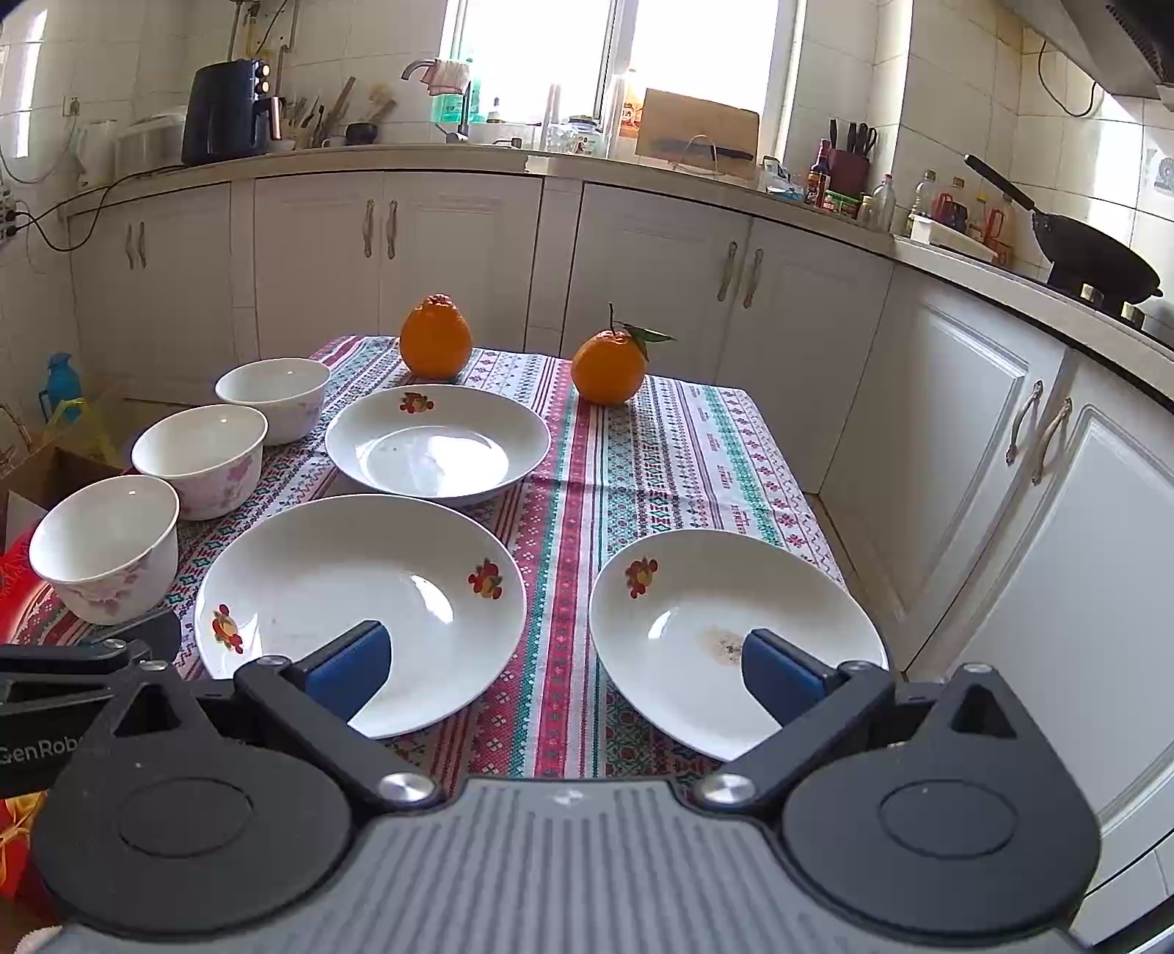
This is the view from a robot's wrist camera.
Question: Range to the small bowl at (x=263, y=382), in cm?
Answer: 45.7 cm

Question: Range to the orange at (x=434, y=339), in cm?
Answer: 55.9 cm

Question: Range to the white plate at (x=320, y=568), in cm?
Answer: 31.4 cm

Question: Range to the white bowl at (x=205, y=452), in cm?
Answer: 37.0 cm

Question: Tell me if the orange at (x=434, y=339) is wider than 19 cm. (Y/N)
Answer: N

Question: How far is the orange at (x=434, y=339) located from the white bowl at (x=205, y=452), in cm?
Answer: 27.5 cm

